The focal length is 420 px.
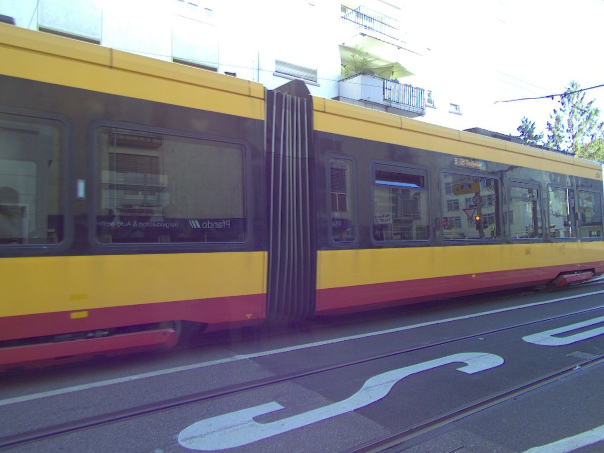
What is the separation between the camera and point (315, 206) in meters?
6.05

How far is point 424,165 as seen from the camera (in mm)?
7367

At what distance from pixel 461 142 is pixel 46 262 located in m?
7.18

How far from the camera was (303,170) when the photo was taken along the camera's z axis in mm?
5892

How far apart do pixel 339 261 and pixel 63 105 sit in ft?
12.9

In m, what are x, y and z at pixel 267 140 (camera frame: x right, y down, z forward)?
(-0.45, -1.07, 5.46)

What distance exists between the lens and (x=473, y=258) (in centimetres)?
830

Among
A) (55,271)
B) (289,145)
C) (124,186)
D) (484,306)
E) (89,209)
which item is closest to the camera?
(55,271)

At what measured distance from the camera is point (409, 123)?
7.26 metres

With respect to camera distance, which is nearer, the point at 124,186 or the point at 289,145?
the point at 124,186

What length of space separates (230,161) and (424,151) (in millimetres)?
3432

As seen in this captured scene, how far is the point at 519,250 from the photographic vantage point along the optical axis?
9.45 m

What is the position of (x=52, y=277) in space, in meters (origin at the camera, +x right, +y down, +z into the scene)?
(-2.35, 0.46, 3.82)

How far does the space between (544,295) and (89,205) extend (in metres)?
9.40

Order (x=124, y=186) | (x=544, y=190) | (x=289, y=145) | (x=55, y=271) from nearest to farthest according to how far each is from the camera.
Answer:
1. (x=55, y=271)
2. (x=124, y=186)
3. (x=289, y=145)
4. (x=544, y=190)

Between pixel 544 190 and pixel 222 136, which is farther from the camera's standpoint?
pixel 544 190

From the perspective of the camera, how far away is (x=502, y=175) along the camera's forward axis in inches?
358

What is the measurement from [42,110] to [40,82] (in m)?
0.25

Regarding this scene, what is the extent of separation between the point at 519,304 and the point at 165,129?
7.39 meters

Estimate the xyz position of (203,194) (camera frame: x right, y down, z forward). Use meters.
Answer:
(-1.74, -0.54, 7.30)

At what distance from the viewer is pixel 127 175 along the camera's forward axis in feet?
14.1

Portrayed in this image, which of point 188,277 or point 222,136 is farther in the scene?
point 222,136

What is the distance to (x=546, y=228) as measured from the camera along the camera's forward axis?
10225 millimetres
